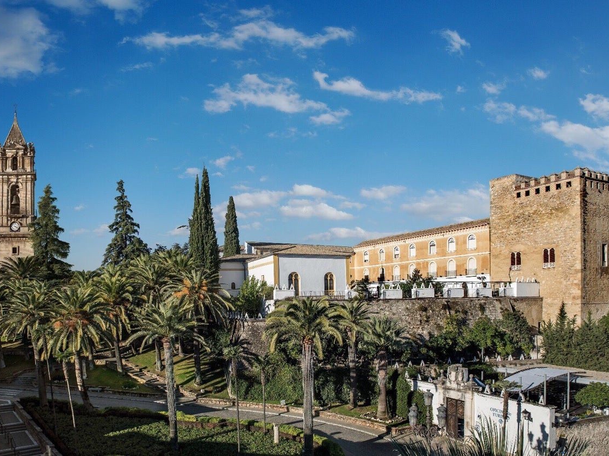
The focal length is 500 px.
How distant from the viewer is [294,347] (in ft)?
108

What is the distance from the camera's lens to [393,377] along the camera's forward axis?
30.3 meters

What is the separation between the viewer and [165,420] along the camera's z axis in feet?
91.1

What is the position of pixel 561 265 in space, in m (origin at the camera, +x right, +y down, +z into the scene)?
(20.03, 2.95, 38.65)

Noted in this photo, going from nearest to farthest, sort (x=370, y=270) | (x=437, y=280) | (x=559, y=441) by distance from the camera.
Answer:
1. (x=559, y=441)
2. (x=437, y=280)
3. (x=370, y=270)

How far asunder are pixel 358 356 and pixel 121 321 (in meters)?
17.8

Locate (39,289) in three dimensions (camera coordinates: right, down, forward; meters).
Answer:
(-17.80, 4.11, 33.20)

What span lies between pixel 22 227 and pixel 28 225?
727 cm

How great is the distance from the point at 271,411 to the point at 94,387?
13694mm

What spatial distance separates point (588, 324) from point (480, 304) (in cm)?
753

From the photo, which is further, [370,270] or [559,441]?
[370,270]

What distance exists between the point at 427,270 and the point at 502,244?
26.8ft

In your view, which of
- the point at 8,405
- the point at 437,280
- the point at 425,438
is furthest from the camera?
the point at 437,280

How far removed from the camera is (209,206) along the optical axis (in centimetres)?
4609

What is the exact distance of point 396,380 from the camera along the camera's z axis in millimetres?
29898

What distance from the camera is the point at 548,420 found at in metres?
21.2

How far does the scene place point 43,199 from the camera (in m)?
48.6

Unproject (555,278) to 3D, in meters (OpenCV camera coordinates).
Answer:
(19.80, 4.02, 39.18)

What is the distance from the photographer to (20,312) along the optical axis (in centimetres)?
3069

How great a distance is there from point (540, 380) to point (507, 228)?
1886cm

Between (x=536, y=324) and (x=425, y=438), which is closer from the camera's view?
(x=425, y=438)

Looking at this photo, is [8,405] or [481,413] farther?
[8,405]

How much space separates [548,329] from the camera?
38364 millimetres
